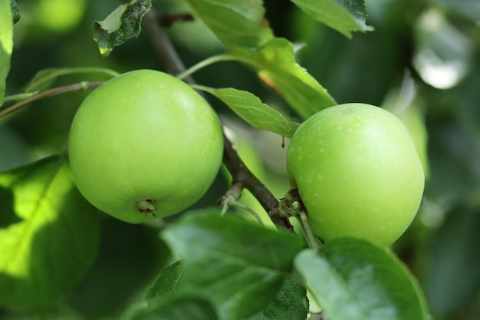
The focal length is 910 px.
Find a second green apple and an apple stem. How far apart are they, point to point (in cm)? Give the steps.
Second green apple: pixel (356, 173), depth: about 38.0 cm
Apple stem: pixel (308, 232), depth: about 39.3 cm
Difference across the image: about 3.2 cm
Depth difference = 39.3 - 38.0 = 1.3 cm
Total distance = sqrt(difference across the image^2 + depth difference^2) = sqrt(3.2^2 + 1.3^2) = 3.5 cm
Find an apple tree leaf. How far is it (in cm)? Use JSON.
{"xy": [286, 76], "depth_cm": 47.3}
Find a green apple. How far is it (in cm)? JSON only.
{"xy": [145, 146], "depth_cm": 38.6}
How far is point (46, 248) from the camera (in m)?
0.488
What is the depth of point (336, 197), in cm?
38.1
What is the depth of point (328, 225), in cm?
39.0
